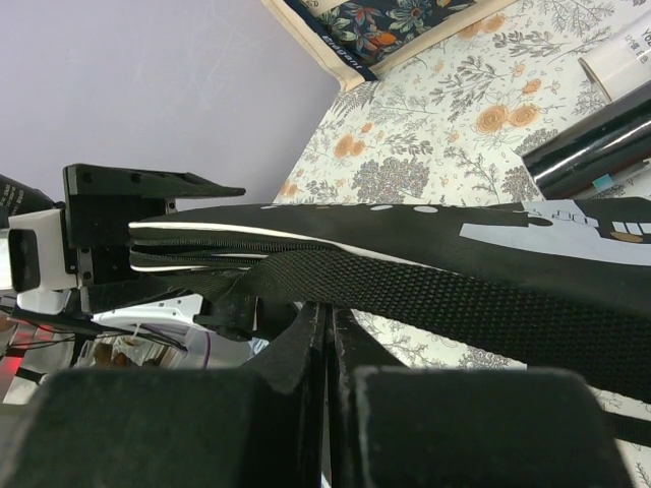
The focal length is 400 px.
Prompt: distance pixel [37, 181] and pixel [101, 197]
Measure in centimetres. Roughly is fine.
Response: 51

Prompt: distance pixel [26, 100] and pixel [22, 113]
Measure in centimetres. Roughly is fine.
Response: 2

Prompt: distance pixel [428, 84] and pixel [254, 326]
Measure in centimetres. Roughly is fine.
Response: 44

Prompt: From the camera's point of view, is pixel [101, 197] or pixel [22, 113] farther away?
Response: pixel [22, 113]

